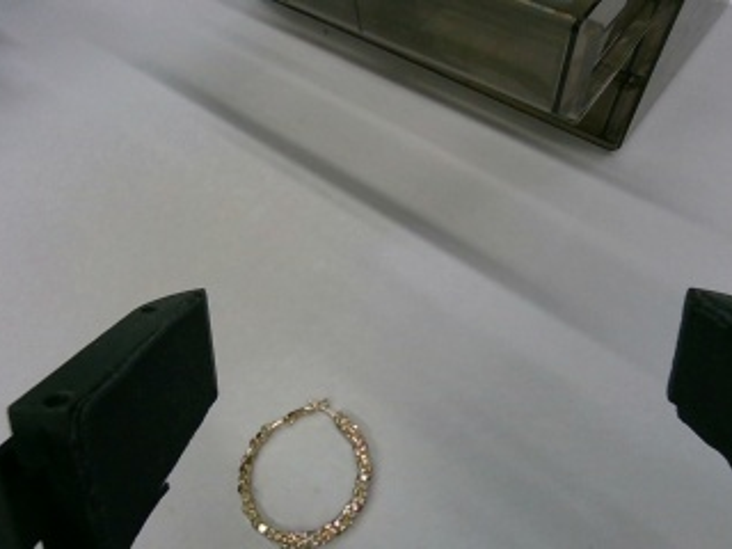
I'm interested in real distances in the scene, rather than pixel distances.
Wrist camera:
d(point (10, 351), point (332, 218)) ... 137 millimeters.
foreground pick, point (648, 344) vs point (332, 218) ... Point (648, 344).
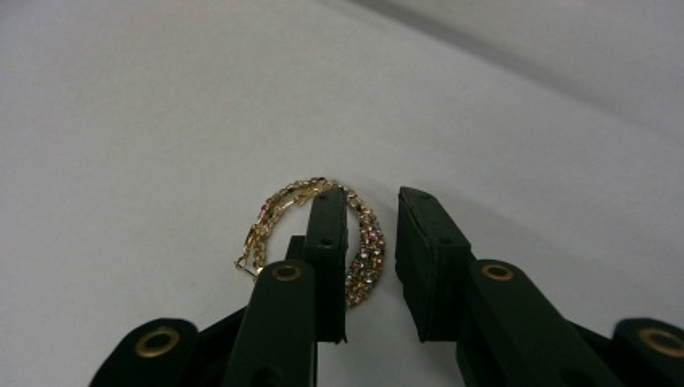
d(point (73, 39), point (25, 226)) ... 103 millimeters.
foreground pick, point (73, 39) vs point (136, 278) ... Point (136, 278).
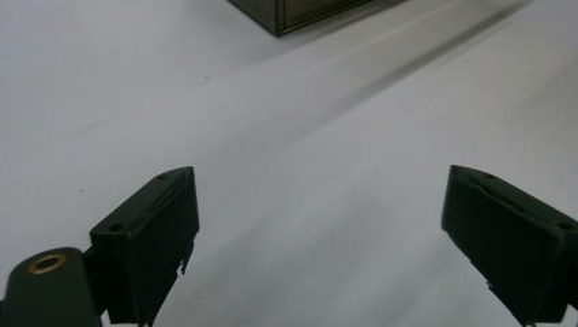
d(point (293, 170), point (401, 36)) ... 155 millimeters.
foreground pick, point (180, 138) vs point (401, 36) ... Point (180, 138).
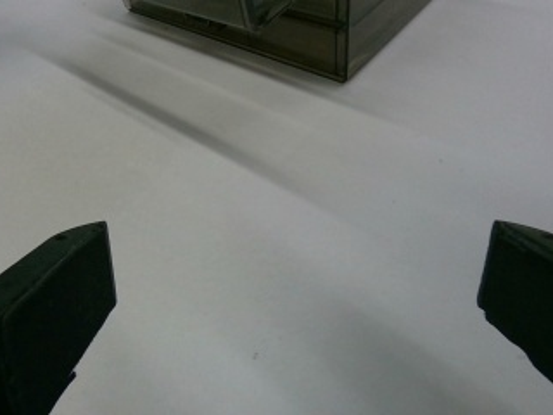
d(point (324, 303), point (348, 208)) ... 49 millimeters.
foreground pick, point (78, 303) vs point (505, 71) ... Point (78, 303).
